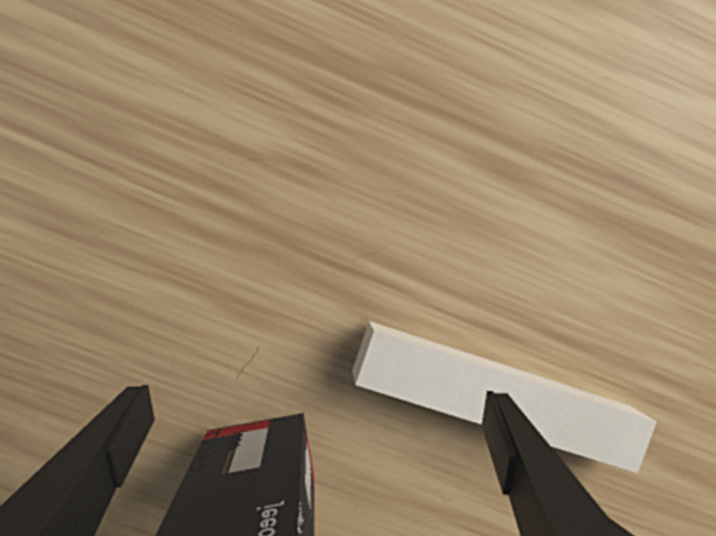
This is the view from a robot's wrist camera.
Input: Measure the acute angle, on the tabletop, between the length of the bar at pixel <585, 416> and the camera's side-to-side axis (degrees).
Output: About 19 degrees
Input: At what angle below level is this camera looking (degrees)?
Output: About 82 degrees
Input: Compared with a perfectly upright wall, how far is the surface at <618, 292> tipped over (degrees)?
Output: About 90 degrees
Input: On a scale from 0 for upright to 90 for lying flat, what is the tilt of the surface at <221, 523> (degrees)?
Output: About 0 degrees
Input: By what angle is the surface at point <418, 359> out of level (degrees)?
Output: About 0 degrees
